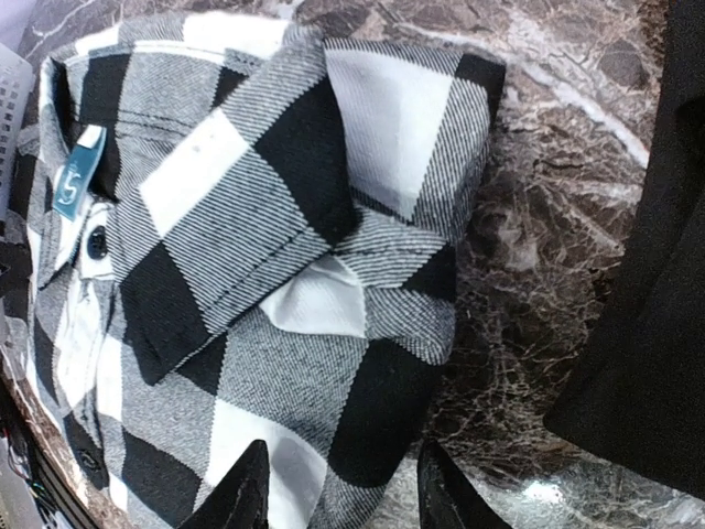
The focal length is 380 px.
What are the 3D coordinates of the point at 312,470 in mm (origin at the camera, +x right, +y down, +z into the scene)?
(-8, 52, 85)

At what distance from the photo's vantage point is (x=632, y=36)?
0.255 ft

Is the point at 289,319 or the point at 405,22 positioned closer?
the point at 289,319

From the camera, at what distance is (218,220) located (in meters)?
0.089

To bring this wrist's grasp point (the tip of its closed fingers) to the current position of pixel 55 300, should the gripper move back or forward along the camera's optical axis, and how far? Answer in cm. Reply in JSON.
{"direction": "forward", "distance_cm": 3.6}

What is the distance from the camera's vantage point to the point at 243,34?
80mm

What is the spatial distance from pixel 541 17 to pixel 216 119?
103 mm

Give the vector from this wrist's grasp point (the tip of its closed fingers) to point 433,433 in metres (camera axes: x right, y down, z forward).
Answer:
(0.028, 0.001, 0.015)

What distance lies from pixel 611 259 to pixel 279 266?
8.9cm

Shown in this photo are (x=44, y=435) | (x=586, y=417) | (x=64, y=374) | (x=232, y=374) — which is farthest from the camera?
(x=44, y=435)

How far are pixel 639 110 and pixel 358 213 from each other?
0.293 ft

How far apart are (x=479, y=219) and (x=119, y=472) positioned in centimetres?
16.2

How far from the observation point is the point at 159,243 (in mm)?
96

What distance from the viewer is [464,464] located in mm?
104

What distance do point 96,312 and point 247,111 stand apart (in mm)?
91

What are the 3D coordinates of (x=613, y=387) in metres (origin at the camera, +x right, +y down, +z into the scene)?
(0.064, 0.029, 0.071)

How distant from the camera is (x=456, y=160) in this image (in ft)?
0.276

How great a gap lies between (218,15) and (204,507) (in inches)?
4.57

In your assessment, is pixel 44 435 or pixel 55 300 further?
pixel 44 435

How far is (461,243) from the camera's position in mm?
105

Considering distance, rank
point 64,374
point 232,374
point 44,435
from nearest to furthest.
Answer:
point 232,374 < point 64,374 < point 44,435

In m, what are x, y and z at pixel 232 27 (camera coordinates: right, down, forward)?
(-0.028, -0.061, 0.080)

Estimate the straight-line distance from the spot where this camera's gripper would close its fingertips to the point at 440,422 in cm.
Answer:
3.3

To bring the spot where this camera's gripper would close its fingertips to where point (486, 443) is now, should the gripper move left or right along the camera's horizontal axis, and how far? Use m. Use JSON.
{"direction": "right", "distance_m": 0.044}

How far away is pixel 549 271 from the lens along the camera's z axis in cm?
9.4

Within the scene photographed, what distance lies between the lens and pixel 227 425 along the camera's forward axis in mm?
96
